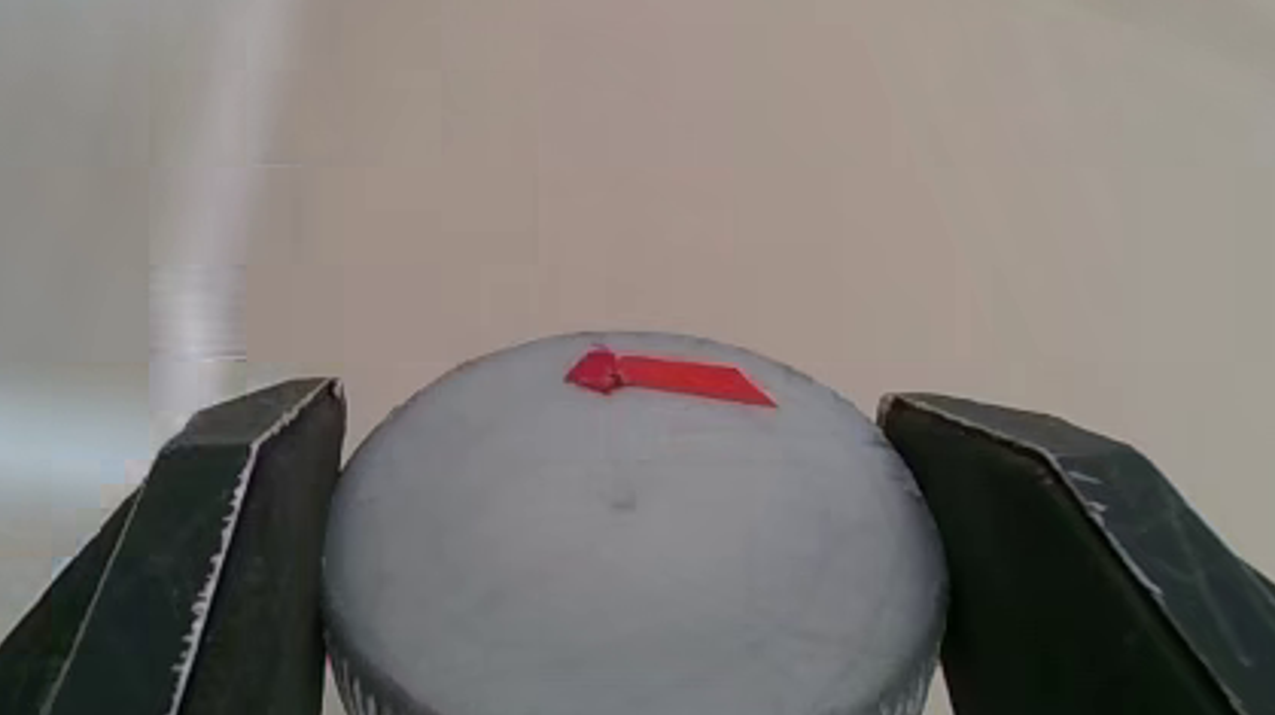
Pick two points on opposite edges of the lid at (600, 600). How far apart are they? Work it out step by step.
Actual size ≈ 4.3 cm
Edge pixels: (327, 600), (944, 600)
Apparent size = 944 − 327 = 617 px
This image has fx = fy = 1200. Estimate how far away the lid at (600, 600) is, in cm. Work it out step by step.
Distance = focal length × actual size / apparent size = 1200 × 4.3 / 617 = 8.4 cm
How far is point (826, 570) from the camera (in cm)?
8.2
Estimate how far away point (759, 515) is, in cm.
8.5
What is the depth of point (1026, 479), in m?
0.076
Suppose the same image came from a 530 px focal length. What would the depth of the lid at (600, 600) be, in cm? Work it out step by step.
Distance = focal length × actual size / apparent size = 530 × 4.3 / 617 = 3.7 cm
